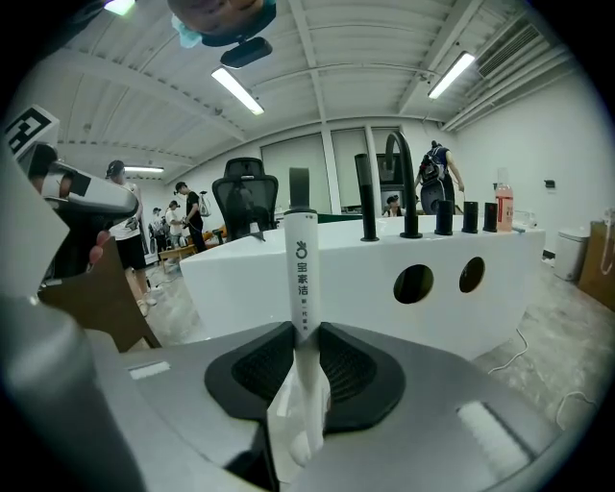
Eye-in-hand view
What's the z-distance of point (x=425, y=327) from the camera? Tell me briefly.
The range from the camera to point (x=425, y=327) is 0.308 m.
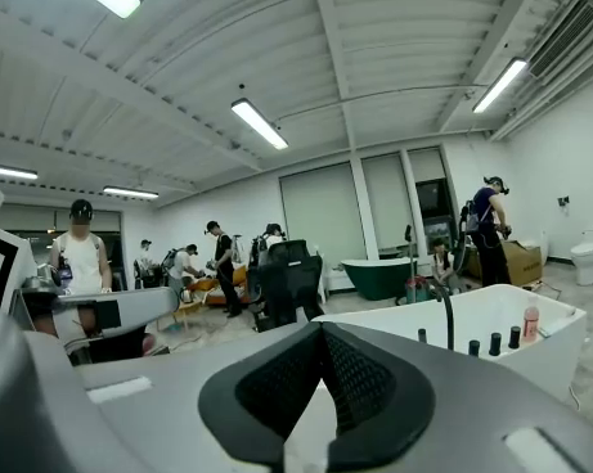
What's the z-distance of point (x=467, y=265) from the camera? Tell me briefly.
The range from the camera to point (x=467, y=265) is 2.623 m.
